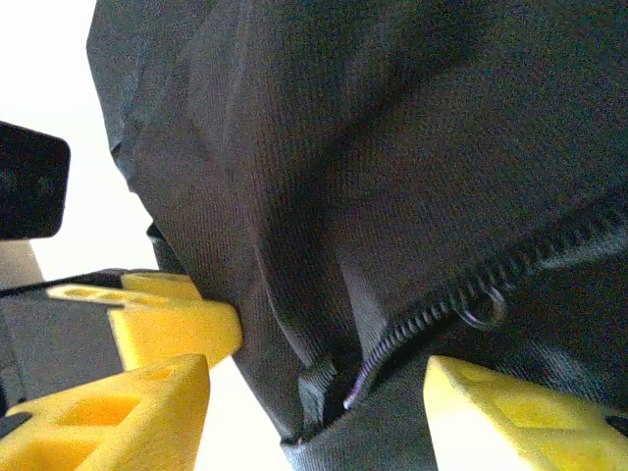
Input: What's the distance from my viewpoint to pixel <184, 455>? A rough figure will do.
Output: Roughly 8 centimeters
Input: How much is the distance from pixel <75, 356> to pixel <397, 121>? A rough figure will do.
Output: Roughly 11 centimeters
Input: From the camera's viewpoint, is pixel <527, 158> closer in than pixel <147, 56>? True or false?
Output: True
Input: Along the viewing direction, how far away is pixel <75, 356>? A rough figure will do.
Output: Roughly 11 centimeters
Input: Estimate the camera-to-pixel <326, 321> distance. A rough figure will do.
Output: Roughly 11 centimeters
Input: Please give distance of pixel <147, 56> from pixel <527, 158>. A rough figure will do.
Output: Roughly 17 centimeters
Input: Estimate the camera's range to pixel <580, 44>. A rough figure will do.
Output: Roughly 7 centimeters
